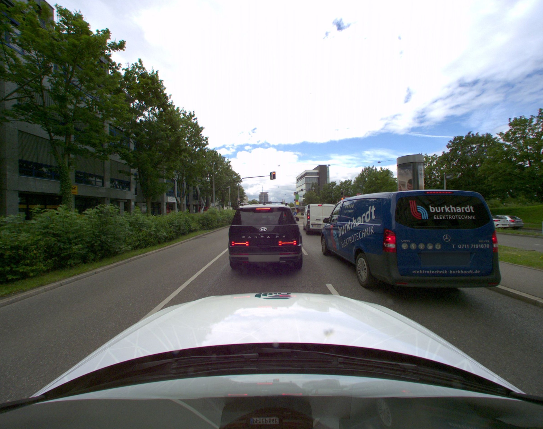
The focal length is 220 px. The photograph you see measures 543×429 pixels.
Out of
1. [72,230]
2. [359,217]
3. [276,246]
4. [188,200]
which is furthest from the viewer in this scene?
[188,200]

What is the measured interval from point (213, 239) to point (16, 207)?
12166 mm

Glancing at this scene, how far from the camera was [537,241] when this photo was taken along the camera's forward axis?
14.9 metres

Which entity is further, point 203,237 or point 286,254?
point 203,237

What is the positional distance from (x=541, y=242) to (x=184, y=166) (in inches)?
1297

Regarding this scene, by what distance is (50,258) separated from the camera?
5.79 meters

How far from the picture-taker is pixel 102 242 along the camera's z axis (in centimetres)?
720

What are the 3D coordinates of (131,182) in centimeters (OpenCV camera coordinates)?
(-1547, -347, 2407)

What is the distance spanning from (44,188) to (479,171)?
154 ft

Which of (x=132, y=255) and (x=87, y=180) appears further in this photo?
(x=87, y=180)

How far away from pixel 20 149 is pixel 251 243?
17.9 metres

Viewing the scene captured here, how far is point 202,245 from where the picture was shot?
10.3 m

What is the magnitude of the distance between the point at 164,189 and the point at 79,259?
1470 centimetres

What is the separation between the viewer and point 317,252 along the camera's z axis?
25.7 feet

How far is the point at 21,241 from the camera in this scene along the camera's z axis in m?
5.26

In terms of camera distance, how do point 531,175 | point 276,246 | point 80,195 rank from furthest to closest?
point 531,175
point 80,195
point 276,246

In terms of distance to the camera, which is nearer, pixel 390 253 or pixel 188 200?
pixel 390 253

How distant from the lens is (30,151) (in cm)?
1400

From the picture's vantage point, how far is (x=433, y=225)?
3.37 meters

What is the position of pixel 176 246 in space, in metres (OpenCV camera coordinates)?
(-4.64, 1.53, 10.76)

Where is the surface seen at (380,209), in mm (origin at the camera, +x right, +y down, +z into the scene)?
(1919, -95, 3888)

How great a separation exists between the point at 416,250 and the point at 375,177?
155ft

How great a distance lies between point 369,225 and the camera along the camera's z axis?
13.5ft
